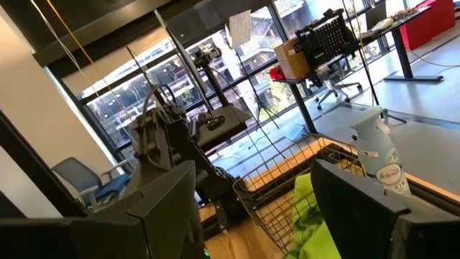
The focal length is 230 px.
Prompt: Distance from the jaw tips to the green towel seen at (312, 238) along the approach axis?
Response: Roughly 24.6cm

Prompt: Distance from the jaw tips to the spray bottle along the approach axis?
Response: Roughly 25.0cm

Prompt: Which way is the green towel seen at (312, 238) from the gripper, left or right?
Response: Right

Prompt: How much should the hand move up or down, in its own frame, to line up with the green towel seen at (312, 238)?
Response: 29.5cm down

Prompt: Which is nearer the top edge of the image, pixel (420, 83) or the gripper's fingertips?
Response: Pixel (420, 83)

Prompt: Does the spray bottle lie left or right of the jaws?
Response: Right

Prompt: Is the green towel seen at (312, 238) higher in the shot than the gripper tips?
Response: No

